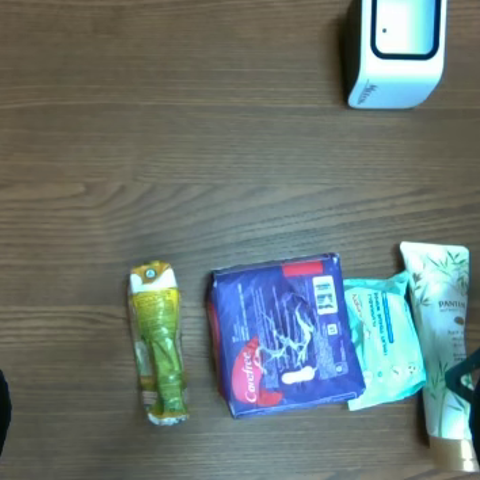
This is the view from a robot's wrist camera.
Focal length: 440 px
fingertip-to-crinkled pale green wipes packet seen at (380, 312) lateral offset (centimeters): right: 14.1
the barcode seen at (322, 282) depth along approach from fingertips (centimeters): 26.7
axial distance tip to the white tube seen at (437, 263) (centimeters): 31.7
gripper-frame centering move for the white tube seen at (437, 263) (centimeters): right: 20.7, then down: 14.7
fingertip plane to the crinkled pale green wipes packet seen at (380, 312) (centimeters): 27.6
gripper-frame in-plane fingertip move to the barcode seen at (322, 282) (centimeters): right: 8.0, then down: 13.8
